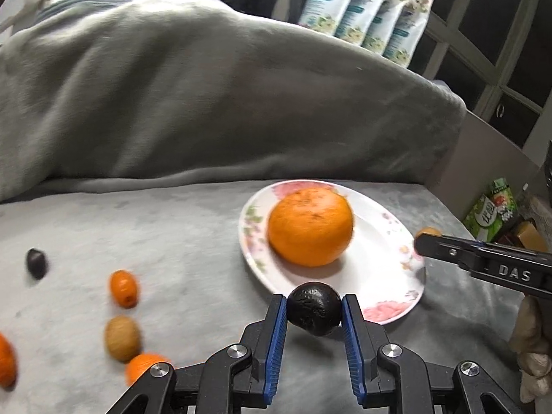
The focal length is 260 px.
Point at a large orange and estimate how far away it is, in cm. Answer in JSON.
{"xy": [311, 224], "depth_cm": 19.5}
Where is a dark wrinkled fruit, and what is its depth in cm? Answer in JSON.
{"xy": [313, 305], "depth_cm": 11.2}
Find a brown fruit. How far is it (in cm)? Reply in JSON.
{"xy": [121, 334], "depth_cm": 11.7}
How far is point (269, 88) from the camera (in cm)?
24.0
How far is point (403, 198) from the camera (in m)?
0.397
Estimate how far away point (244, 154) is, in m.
0.293
